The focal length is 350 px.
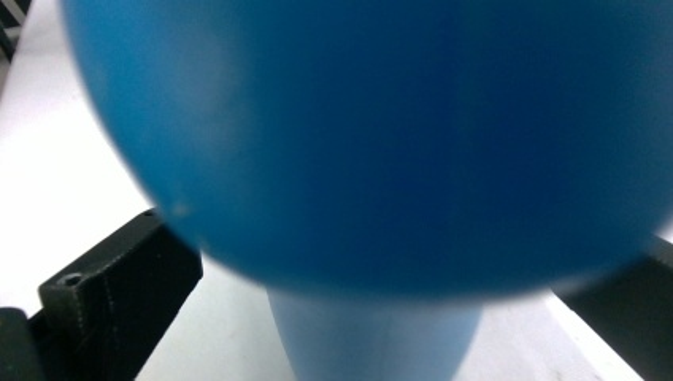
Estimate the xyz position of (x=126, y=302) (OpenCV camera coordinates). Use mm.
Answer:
(-40, 21, 65)

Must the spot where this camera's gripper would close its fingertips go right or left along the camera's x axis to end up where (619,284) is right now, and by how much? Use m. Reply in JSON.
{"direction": "right", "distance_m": 0.050}

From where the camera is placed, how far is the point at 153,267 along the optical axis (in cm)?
7.3

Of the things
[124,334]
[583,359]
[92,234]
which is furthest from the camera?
[92,234]

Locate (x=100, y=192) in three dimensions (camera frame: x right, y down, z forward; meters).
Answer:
(-0.145, 0.002, 0.211)

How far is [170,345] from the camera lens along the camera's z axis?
0.152 m

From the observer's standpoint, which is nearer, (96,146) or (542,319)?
(542,319)

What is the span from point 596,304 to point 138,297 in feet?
0.322

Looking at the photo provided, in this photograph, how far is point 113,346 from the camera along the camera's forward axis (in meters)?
0.062

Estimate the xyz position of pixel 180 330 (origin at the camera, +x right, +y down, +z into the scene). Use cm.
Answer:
(-7.1, 6.4, 15.6)

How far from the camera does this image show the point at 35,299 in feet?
0.555

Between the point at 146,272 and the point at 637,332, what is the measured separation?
0.328 ft

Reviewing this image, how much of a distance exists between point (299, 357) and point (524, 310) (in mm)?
101

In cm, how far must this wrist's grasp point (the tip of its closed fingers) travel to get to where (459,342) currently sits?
6.9

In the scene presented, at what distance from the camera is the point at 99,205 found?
0.205 metres

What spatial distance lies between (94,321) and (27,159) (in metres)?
0.249

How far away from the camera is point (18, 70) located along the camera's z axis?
1.015 ft

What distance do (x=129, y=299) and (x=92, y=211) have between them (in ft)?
0.561

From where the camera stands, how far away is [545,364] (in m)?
0.139

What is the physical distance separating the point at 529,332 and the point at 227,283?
0.139 m

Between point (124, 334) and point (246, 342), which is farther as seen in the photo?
point (246, 342)

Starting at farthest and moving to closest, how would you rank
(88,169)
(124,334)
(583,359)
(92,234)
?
(88,169), (92,234), (583,359), (124,334)

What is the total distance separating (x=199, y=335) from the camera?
154mm

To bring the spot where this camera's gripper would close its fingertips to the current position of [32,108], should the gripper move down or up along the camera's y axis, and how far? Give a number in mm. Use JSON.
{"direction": "up", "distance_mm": 71}

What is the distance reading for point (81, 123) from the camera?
0.837ft

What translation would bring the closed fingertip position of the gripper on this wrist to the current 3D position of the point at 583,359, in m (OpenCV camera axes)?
(0.092, 0.063, 0.027)

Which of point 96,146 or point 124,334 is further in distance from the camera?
point 96,146
